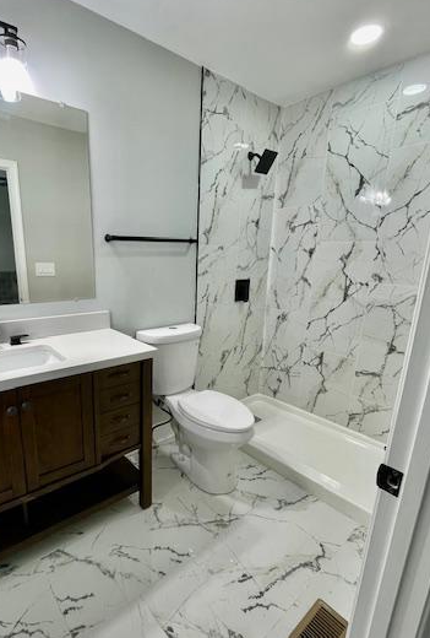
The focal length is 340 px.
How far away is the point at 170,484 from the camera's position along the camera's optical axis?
1875 mm

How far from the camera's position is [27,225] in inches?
60.8

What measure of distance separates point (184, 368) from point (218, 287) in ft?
2.18

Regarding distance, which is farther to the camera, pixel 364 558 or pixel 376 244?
pixel 376 244

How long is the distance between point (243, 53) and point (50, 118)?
1.06 m

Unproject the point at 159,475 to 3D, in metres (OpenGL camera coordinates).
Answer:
(-0.33, -0.93, -1.94)

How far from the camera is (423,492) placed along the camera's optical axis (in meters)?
0.58

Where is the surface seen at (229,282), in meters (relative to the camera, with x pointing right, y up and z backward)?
(0.10, 0.25, -2.43)

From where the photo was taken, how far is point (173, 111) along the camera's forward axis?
193cm

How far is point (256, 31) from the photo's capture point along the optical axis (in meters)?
1.69

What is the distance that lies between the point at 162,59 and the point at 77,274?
48.0 inches

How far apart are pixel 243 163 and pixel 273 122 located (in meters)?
0.43

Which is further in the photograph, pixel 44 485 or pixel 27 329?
pixel 27 329

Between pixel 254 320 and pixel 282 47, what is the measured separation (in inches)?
65.0

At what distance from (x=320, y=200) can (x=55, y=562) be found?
2.48 metres

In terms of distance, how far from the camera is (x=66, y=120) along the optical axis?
5.23 feet

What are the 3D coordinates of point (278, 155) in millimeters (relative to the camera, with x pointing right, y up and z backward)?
(461, 1182, -2527)

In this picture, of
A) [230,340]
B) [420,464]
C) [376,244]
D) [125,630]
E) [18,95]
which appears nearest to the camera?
[420,464]

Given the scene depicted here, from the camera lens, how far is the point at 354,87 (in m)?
2.09

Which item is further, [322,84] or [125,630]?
[322,84]

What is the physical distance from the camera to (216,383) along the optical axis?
8.16ft

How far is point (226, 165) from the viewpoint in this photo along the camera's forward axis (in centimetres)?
223

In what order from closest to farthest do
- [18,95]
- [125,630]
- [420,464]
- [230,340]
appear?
[420,464] < [125,630] < [18,95] < [230,340]
